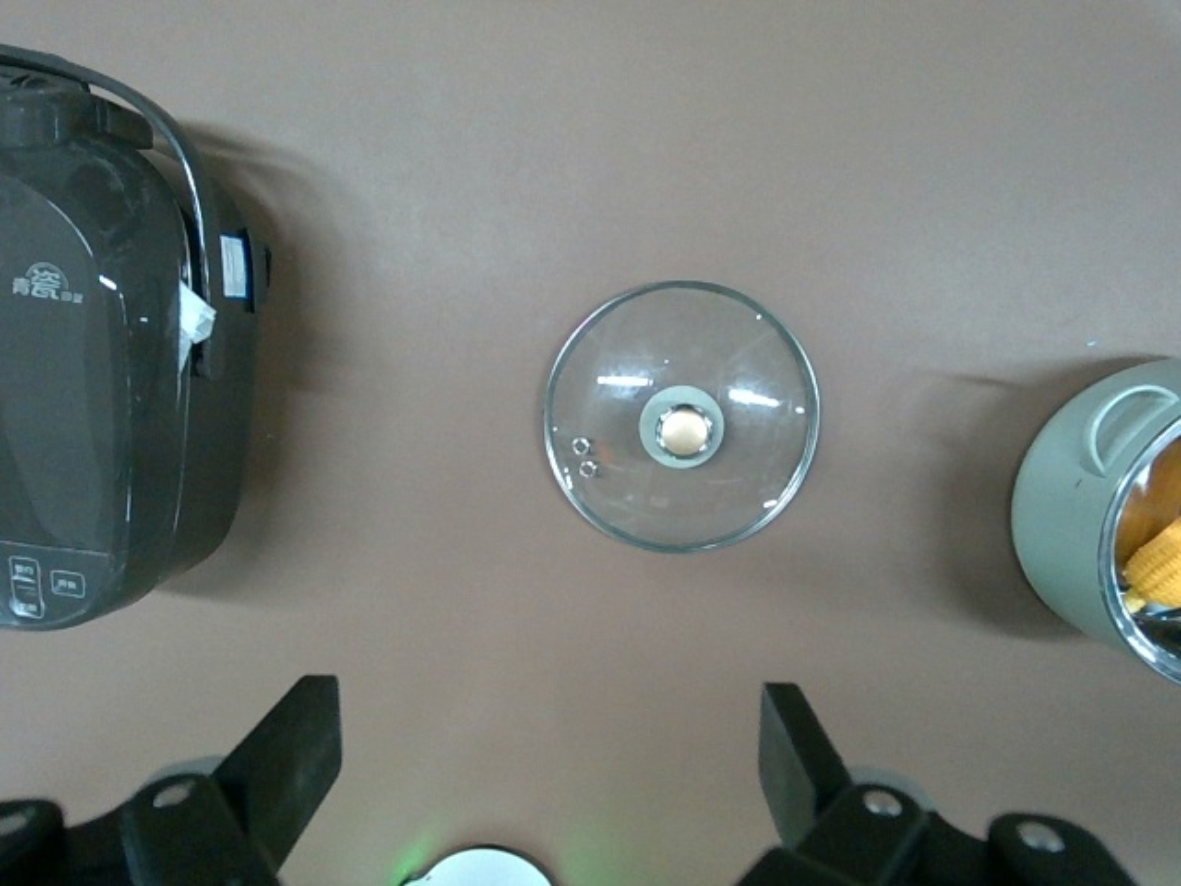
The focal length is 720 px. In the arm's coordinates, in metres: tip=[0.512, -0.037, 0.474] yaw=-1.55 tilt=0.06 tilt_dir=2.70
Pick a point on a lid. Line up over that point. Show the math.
Lid: at (683, 397)
Where the gripper would land: (600, 443)
Offset right in the picture ≈ 0.071 m
Offset up in the picture ≈ 0.042 m
Picture right, in the arm's axes = (cos(yaw), sin(yaw)) = (cos(-1.55), sin(-1.55)) = (0.021, -1.000)
Picture up, in the arm's axes = (-sin(yaw), cos(yaw)) = (1.000, 0.021)
Move = offset right × picture right + offset up × picture up = 0.071 × (0.021, -1.000) + 0.042 × (1.000, 0.021) = (0.043, -0.070) m
New position = tip + move = (0.512, -0.037) + (0.043, -0.070) = (0.555, -0.107) m
Distance to move = √(0.043² + (-0.070)²) = 0.082 m
Lined up to begin with (within 0.02 m)? 0.082 ≥ 0.02, so no
